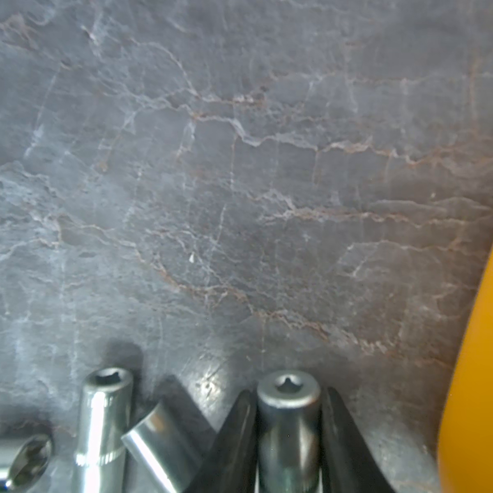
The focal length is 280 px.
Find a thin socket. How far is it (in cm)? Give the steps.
Location: (105, 404)
Edges: (78, 428), (123, 433)
Span in pixels = √((123 - 78)² + (433 - 428)²) = 45 px
Real span ≈ 1.4 cm
Depth = focal length × real span / span in pixels = 280 × 1.4 / 45 = 8.7 cm
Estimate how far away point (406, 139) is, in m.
0.093
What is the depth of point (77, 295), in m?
0.099
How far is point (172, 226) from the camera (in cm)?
9.7
